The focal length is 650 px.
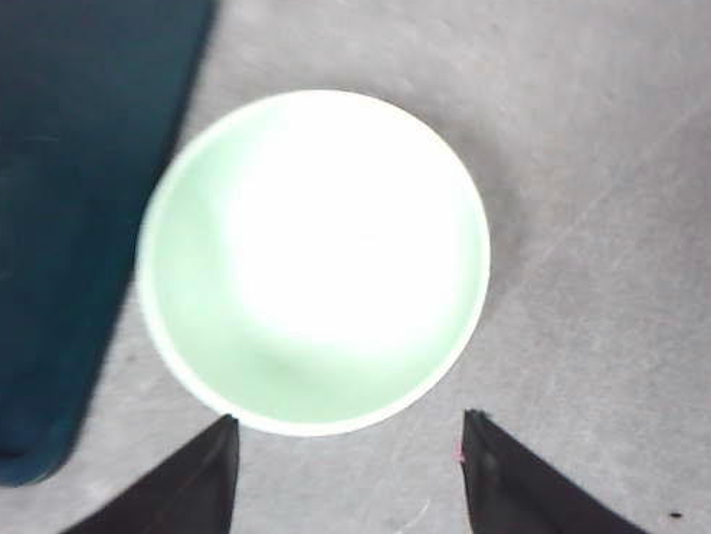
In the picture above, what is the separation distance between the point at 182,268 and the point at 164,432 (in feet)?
0.26

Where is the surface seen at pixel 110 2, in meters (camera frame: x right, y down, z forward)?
(-0.126, -0.136, 0.336)

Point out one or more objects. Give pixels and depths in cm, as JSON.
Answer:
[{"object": "tray", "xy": [17, 195], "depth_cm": 31.8}, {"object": "green bowl", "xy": [313, 258], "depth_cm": 30.8}]

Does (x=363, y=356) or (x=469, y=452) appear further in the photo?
(x=363, y=356)

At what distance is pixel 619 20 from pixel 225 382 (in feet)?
0.82

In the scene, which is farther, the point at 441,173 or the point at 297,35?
the point at 297,35

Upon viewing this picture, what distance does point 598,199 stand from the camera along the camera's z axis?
0.30 metres

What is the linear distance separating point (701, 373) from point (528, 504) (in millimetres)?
234

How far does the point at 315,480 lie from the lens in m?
0.29

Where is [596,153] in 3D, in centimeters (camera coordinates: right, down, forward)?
(11.2, -5.3, 30.7)

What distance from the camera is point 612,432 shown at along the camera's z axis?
0.924ft

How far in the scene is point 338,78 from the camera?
324 millimetres

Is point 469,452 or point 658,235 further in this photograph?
point 658,235

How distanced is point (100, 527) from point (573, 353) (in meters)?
0.24

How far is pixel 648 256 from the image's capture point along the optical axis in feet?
0.97

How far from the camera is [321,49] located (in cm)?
32.7

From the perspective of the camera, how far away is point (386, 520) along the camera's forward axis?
28.2 centimetres

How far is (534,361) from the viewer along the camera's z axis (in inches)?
11.44
